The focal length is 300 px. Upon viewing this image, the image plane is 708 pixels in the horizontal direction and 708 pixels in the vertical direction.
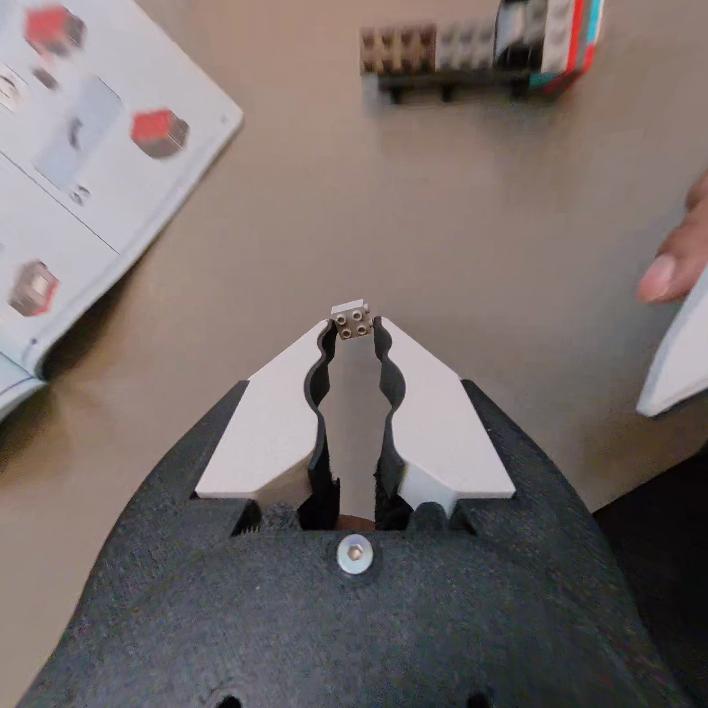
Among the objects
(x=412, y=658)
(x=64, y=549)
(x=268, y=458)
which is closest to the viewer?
(x=412, y=658)

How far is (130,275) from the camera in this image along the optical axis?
0.164 meters

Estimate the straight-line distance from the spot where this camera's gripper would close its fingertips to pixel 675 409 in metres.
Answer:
0.195

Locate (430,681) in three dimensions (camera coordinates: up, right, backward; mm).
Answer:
(-42, 10, -38)

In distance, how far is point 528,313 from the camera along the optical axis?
16.3 cm

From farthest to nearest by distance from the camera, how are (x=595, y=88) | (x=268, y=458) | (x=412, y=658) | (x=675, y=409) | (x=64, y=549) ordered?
(x=64, y=549) > (x=675, y=409) > (x=595, y=88) > (x=268, y=458) > (x=412, y=658)

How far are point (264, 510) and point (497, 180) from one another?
0.173 metres

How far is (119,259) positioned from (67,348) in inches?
2.59

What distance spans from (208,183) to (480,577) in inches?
7.38

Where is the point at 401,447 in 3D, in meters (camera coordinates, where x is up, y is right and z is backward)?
(-0.023, 0.012, -0.073)

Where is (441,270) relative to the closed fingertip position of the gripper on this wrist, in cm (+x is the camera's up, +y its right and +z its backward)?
(2.9, 4.7, -0.7)

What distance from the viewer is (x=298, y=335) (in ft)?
0.558

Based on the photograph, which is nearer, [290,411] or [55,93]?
[290,411]

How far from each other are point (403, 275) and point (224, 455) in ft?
0.411

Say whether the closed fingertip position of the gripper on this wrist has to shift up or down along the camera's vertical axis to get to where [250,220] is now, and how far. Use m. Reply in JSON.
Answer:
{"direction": "up", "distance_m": 0.054}

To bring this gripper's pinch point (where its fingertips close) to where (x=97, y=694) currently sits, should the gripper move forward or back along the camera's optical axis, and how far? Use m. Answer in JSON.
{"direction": "back", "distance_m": 0.115}

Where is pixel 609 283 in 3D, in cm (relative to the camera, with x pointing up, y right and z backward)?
(3.8, 13.6, -15.8)

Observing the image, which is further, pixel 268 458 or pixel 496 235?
pixel 496 235

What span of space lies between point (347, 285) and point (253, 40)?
0.119 metres

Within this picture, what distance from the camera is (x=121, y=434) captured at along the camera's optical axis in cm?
18.8

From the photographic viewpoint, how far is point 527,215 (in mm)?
152

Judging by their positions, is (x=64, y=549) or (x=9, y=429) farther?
(x=64, y=549)

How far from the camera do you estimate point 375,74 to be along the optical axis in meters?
0.131

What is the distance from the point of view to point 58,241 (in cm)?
15.5

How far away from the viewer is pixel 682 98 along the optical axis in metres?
0.138

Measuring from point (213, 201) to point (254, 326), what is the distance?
67 mm

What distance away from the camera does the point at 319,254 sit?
0.159 metres
